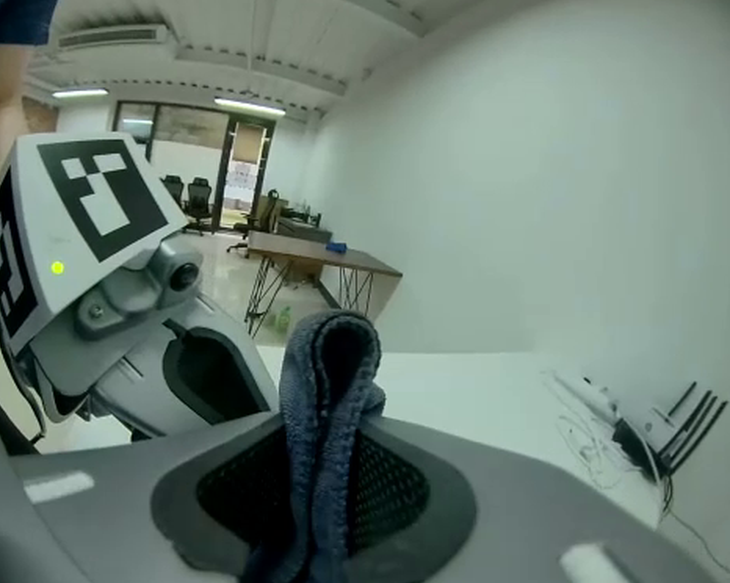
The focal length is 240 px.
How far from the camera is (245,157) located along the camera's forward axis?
12.616 ft

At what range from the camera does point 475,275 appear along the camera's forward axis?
1111 mm

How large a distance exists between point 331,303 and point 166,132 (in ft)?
14.823

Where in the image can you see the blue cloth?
(328, 420)

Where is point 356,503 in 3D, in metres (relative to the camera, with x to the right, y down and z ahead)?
(0.000, 0.086, 0.077)

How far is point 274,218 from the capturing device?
3.325 meters

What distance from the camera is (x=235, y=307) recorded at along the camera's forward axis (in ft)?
6.052

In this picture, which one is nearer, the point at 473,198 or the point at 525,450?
the point at 525,450

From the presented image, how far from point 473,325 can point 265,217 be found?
328.6cm

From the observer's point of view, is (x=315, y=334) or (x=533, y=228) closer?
(x=315, y=334)

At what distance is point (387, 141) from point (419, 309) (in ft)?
4.680

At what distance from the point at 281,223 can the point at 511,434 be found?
307.3cm

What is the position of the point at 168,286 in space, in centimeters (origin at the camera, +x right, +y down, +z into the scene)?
(-10.0, -0.4, 9.6)

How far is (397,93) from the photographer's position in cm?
173.6

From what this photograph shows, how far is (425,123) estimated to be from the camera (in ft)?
4.749

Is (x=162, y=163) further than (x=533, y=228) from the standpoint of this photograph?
Yes

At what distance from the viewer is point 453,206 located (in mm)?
1252

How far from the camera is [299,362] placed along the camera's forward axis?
8.5 centimetres
